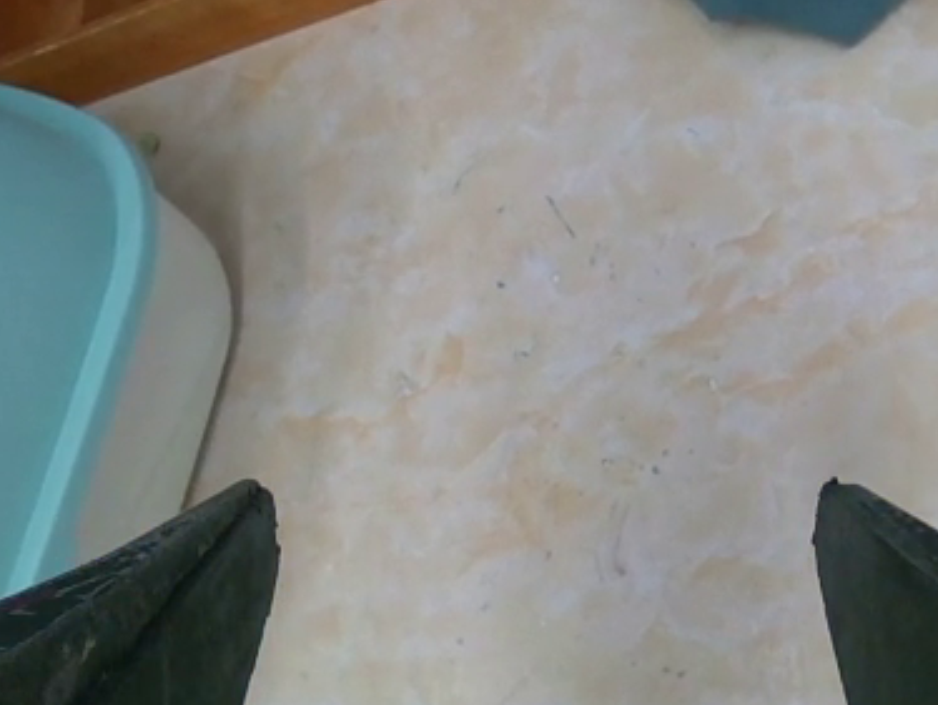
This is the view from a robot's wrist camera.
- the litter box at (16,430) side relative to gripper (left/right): Left.
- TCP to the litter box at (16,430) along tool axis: 5 inches.
